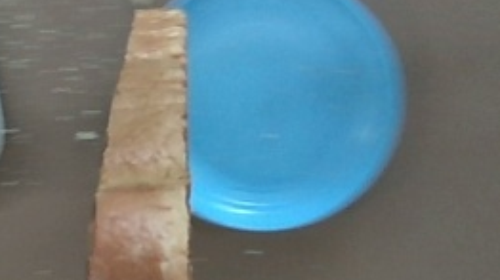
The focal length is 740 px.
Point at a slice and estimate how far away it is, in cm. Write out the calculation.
Pixel: (142, 225)
Edges: (94, 219), (189, 219)
Size in pixels = 189 - 94 = 95 px
True size ~ 1.9 cm
Depth = focal length * true size / size in pixels = 740 * 1.9 / 95 = 14.8 cm
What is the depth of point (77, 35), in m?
0.56
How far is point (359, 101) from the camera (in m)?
0.55
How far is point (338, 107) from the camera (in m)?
0.56
